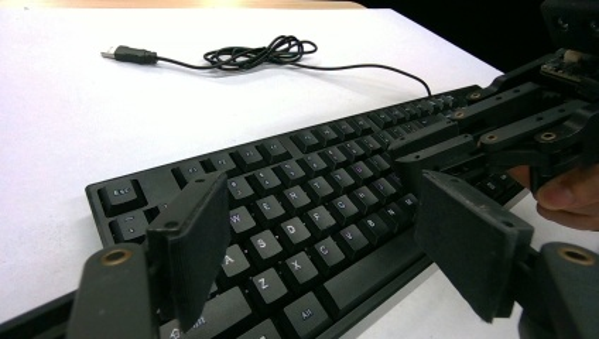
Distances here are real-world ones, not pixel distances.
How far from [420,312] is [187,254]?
0.504 feet

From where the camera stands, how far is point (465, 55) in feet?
1.71

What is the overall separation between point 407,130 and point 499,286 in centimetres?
21.3

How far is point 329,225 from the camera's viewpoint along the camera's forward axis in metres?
0.17

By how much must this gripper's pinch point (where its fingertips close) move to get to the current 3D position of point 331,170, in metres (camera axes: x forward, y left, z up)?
(0.099, -0.012, 0.007)

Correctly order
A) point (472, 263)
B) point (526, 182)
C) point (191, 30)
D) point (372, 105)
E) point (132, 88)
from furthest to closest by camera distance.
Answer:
point (191, 30), point (372, 105), point (132, 88), point (526, 182), point (472, 263)

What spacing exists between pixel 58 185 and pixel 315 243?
5.97 inches

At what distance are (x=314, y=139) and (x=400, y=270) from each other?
0.345ft

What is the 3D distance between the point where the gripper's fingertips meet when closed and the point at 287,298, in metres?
0.06

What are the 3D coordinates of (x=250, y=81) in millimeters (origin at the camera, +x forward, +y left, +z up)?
(304, 49, 88)

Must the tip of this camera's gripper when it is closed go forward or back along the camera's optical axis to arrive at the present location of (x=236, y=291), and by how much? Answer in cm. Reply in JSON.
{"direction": "forward", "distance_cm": 2.5}

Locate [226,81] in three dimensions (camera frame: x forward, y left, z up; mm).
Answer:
(294, 70, 85)

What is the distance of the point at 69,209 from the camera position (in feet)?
0.55

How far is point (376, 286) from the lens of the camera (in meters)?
0.16

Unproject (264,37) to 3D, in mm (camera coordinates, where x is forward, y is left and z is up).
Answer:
(384, 44, 166)

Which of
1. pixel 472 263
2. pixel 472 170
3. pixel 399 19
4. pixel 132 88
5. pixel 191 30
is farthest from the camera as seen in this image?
pixel 399 19

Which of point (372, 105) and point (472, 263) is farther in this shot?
point (372, 105)

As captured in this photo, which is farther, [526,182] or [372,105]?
[372,105]

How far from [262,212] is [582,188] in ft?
0.55

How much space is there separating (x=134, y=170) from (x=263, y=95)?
13.9 cm

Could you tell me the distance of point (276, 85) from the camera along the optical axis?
0.31m

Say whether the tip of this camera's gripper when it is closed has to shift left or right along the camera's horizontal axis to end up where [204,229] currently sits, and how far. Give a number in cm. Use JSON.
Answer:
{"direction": "left", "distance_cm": 3.4}

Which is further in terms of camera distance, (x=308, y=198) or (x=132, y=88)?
(x=132, y=88)

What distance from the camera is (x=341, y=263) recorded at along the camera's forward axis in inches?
6.42

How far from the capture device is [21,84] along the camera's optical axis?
0.745ft

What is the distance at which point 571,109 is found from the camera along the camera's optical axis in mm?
143

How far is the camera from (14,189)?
16.7cm
